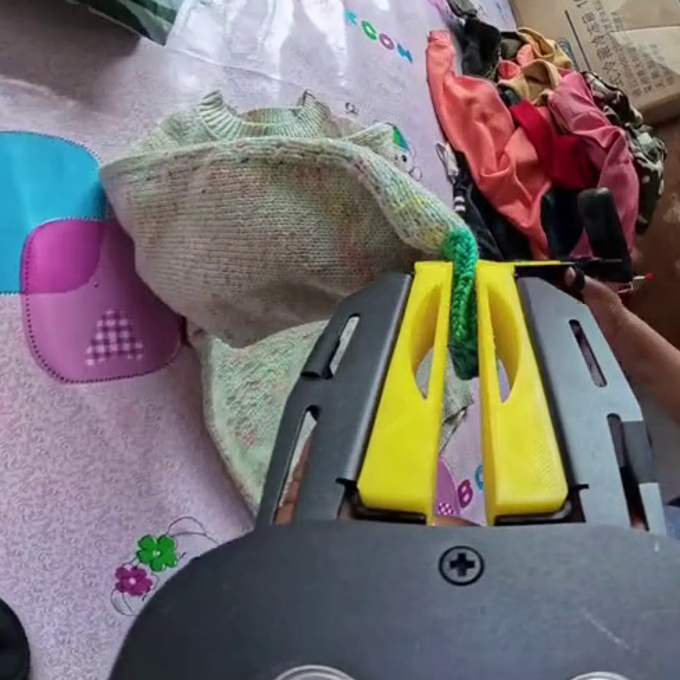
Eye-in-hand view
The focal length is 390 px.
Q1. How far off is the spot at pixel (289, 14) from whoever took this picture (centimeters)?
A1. around 49.8 cm

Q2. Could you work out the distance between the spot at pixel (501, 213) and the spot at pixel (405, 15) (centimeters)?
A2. around 54.9 cm

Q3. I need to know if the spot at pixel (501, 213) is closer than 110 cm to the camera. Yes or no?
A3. yes

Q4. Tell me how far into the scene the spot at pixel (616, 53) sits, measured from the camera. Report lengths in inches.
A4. around 42.8 in

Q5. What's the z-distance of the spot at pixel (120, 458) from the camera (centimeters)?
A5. around 32.2 cm

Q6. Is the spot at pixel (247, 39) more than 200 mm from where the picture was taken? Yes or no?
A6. yes

